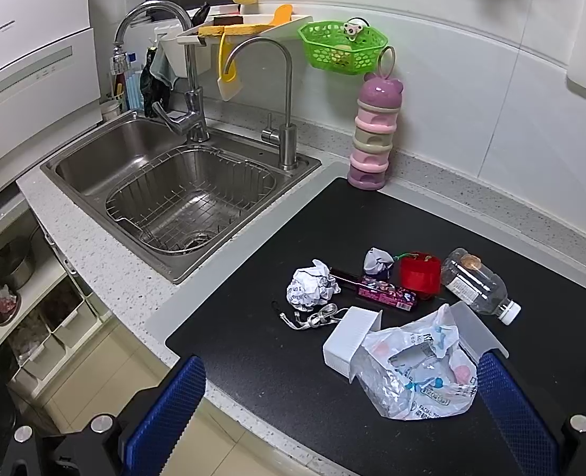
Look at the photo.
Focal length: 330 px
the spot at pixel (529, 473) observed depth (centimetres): 5
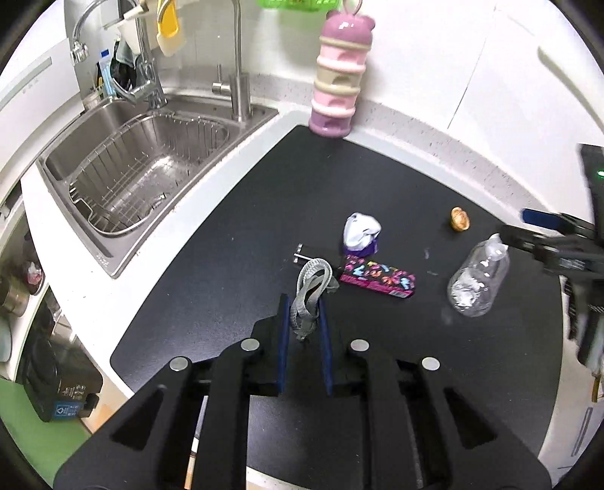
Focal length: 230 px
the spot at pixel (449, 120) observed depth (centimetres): 31
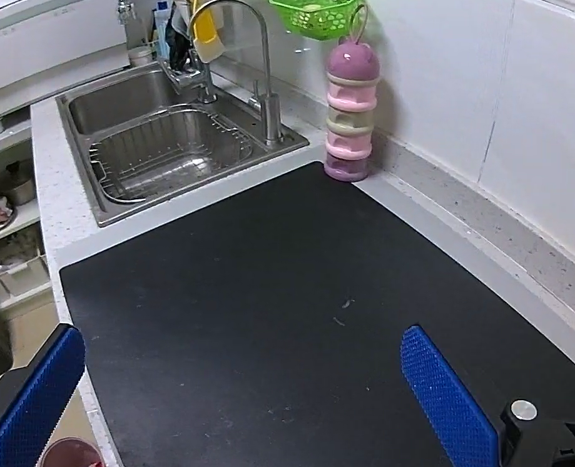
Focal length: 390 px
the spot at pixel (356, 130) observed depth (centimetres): 55
